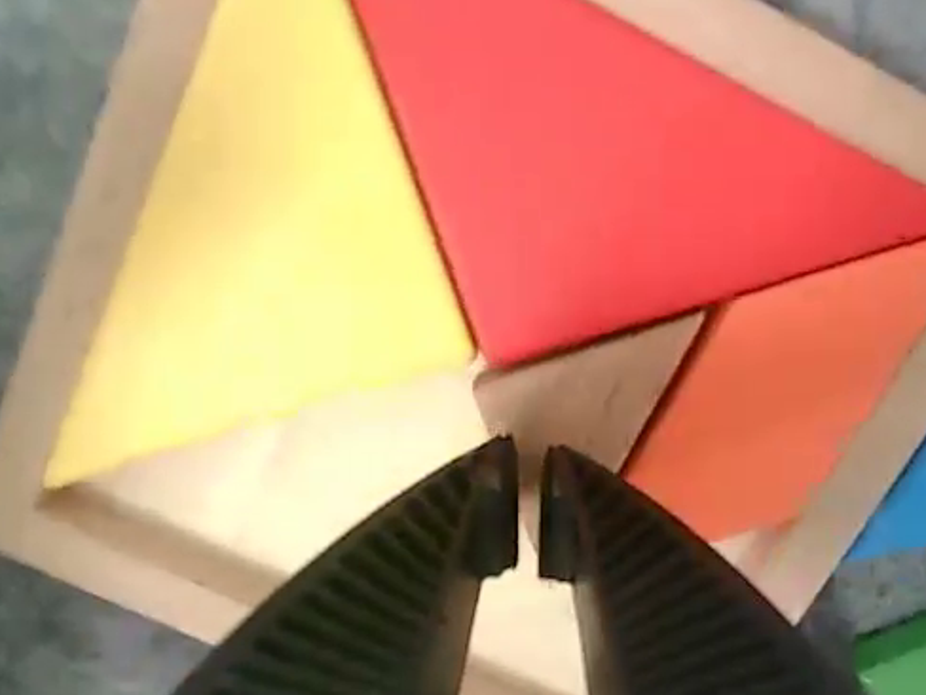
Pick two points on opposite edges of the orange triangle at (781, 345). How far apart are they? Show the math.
True span ≈ 2.6 cm
Edge pixels: (722, 305), (873, 406)
Span in pixels = √((873 - 722)² + (406 - 305)²) = 182 px
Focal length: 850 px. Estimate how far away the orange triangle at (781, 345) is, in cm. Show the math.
Distance = focal length · true span / span in pixels = 850 · 2.6 / 182 = 12.1 cm
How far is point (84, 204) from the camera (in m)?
0.12
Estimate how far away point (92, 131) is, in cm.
12.3
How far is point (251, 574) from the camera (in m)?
0.14
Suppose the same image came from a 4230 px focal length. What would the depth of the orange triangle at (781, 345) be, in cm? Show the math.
Distance = focal length · true span / span in pixels = 4230 · 2.6 / 182 = 60.4 cm
